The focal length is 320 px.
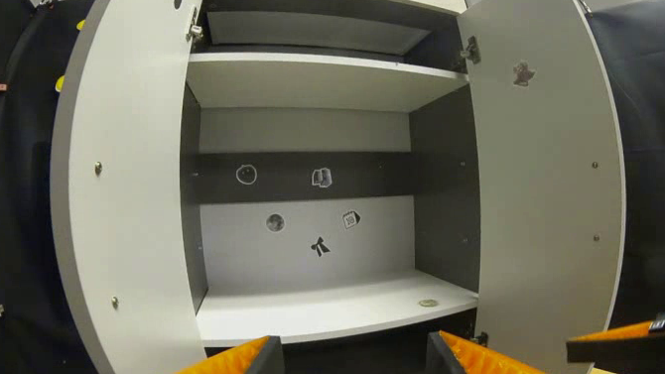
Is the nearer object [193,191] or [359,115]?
[193,191]

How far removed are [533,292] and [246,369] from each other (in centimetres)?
41.2

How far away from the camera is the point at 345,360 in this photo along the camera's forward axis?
57.8 centimetres

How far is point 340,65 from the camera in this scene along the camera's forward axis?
48.2 centimetres

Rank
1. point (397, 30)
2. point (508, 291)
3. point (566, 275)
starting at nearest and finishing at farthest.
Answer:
point (566, 275) < point (508, 291) < point (397, 30)

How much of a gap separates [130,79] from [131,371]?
24.7 centimetres

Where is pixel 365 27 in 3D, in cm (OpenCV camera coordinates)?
(6.8, -40.2, 61.8)

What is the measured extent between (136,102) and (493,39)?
51.8 cm

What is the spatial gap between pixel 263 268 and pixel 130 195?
1.626 ft

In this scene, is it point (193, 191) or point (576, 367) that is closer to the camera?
point (576, 367)

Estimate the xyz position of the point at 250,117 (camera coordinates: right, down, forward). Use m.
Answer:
(-0.187, -0.178, 0.687)

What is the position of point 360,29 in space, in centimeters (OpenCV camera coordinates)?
(5.8, -40.3, 63.0)

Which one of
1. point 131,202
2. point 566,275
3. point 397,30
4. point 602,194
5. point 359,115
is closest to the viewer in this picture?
point 131,202

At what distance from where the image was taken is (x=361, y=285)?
2.102ft

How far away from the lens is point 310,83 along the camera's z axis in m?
0.564

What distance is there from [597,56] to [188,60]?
54.5 centimetres

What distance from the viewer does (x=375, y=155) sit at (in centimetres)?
75.0

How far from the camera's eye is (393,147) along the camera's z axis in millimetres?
763

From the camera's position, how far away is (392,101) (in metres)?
0.681

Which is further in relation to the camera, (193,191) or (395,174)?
(395,174)

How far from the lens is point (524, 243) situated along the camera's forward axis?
0.387 m

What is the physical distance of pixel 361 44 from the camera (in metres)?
0.708

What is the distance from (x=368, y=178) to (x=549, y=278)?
0.484 meters
